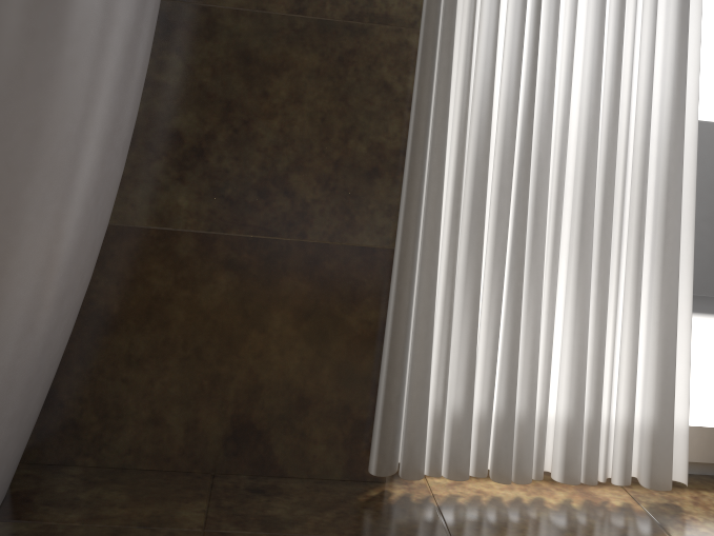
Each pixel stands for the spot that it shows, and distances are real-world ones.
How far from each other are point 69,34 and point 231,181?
1.51 feet

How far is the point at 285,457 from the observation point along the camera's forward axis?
1537 mm

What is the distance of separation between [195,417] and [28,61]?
67 cm

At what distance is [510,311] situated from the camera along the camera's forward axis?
1.49 meters

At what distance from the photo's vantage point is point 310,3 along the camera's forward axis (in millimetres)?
1438

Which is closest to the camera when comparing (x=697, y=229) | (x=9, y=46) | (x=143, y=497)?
(x=9, y=46)

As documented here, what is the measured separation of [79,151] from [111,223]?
358 mm

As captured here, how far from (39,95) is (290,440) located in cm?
71

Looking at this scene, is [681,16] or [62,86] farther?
[681,16]

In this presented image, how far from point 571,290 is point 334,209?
1.31ft

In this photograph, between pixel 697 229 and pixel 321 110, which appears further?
pixel 697 229

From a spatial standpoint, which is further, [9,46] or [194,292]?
[194,292]

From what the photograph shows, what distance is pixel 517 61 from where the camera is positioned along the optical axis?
56.4 inches

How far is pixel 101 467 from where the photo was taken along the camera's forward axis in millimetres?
1513

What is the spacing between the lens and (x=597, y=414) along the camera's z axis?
1525mm

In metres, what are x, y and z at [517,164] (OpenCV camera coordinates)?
(0.26, -0.16, 1.48)

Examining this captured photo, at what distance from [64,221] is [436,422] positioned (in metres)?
0.66

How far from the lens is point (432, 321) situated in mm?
1469

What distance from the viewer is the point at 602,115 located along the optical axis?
1.49m

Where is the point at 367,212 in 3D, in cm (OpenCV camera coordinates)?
(2, -9, 150)

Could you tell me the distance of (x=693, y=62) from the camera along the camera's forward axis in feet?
4.92

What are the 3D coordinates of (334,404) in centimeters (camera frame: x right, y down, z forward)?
(-3, 20, 153)

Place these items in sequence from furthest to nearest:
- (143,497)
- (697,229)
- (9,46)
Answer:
(697,229) → (143,497) → (9,46)
